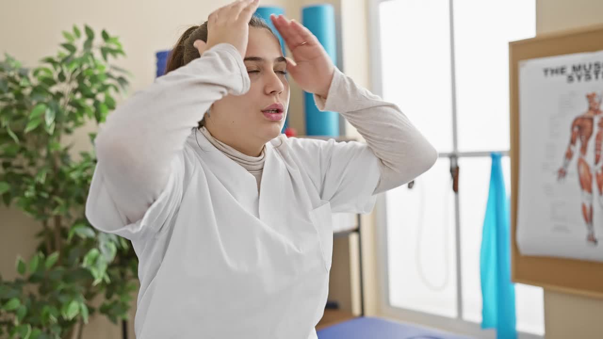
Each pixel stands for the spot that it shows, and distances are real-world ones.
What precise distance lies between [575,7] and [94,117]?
6.91 ft

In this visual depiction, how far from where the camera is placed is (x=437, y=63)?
10.0 feet

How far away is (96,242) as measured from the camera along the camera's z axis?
202cm

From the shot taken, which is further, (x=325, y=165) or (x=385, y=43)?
(x=385, y=43)

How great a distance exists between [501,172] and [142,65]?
184 cm

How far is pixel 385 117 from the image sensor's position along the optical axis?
1.13m

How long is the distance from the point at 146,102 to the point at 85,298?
1656 mm

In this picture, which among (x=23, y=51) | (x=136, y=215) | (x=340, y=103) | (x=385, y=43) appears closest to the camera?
(x=136, y=215)

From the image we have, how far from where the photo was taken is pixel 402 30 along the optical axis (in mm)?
3229

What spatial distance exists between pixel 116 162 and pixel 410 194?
260cm

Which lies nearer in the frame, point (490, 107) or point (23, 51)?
point (23, 51)

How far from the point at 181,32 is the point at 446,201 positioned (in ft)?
5.69

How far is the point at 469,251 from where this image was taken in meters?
2.93

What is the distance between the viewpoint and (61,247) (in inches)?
84.0

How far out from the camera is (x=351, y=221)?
3.07 m

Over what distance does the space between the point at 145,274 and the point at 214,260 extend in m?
0.14

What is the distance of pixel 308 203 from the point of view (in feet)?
3.63

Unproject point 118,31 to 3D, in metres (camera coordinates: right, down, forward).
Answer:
(-0.87, -0.66, 2.48)

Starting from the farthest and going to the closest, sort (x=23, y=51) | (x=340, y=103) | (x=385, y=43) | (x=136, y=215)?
1. (x=385, y=43)
2. (x=23, y=51)
3. (x=340, y=103)
4. (x=136, y=215)

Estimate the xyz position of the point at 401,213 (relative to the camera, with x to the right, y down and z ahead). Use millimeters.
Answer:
(620, 271, 3254)

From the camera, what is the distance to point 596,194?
2.14 m

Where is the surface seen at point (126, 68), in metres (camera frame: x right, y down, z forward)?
(-0.83, -0.48, 2.49)

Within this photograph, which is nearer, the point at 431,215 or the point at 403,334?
the point at 403,334
